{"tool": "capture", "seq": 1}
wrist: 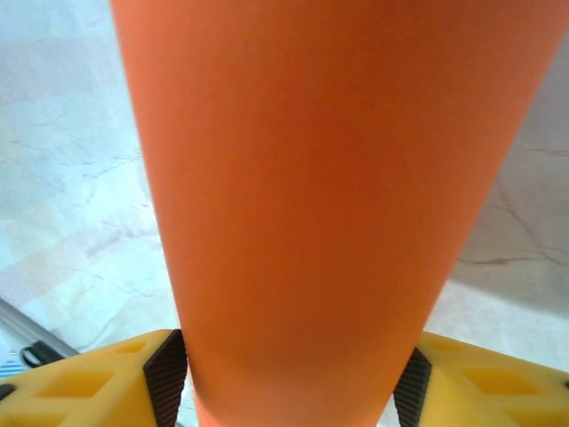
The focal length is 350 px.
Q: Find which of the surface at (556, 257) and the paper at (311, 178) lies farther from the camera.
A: the surface at (556, 257)
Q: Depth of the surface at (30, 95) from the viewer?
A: 7.3 inches
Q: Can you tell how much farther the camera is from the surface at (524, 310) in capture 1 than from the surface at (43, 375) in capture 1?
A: 1.1 inches
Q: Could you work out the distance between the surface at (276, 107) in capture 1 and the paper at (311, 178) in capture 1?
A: 0.4 inches
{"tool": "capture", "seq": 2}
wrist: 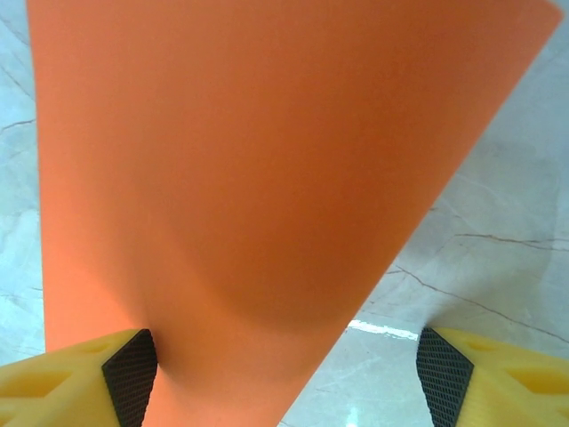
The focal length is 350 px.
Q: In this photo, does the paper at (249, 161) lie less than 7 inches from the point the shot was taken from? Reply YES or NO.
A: YES
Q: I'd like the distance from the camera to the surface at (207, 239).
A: 3.3 inches
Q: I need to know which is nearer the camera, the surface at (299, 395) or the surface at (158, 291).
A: the surface at (158, 291)
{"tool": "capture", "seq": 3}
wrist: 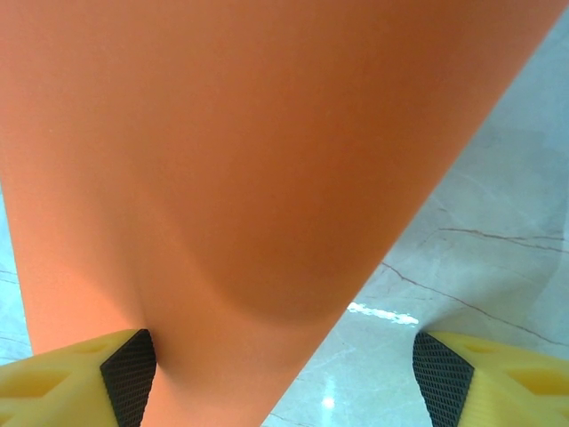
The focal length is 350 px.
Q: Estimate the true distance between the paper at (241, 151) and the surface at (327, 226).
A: 0.9 inches
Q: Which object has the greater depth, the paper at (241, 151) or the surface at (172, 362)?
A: the surface at (172, 362)
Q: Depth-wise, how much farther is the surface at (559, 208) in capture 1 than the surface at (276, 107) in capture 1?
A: 1.4 inches
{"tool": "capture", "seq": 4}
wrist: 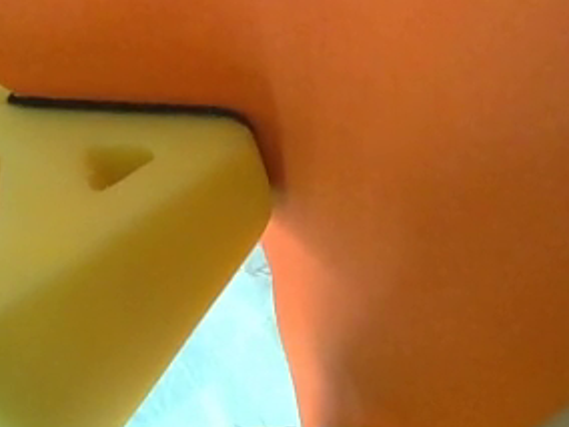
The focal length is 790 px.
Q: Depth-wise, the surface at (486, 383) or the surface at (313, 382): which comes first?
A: the surface at (486, 383)
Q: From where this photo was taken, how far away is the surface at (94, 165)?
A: 2.7 inches
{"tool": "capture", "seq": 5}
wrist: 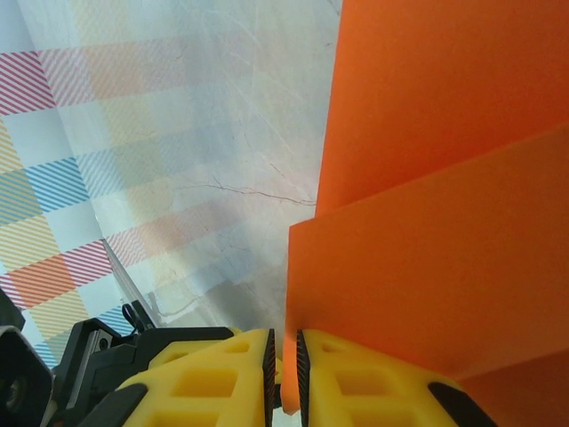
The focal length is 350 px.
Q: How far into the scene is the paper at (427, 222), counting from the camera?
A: 2.5 inches
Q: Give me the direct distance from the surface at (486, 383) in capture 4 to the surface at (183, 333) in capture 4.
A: 1.2 inches
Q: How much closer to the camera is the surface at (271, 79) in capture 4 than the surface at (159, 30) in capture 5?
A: 3.0 inches
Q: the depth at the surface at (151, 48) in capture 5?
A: 6.2 inches
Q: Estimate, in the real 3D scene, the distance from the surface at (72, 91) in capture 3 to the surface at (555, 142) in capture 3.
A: 3.5 inches
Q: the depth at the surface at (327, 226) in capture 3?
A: 2.8 inches
